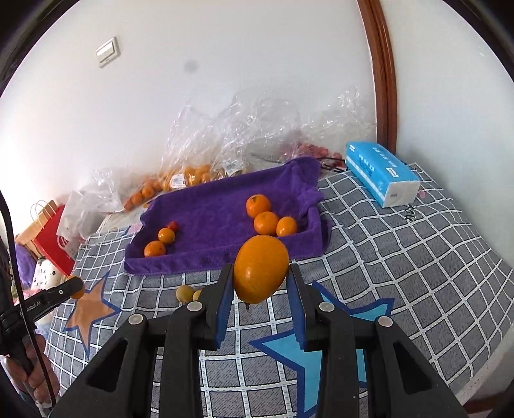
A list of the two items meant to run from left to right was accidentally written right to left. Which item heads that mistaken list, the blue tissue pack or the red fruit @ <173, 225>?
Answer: the blue tissue pack
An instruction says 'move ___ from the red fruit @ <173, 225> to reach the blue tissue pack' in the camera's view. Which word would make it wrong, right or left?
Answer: left
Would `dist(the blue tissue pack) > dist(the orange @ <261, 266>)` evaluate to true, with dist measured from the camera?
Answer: yes
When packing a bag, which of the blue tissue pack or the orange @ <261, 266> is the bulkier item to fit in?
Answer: the blue tissue pack
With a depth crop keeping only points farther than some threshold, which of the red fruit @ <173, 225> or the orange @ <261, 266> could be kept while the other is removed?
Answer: the red fruit
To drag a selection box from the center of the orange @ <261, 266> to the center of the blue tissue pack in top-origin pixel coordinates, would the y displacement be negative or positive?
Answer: negative
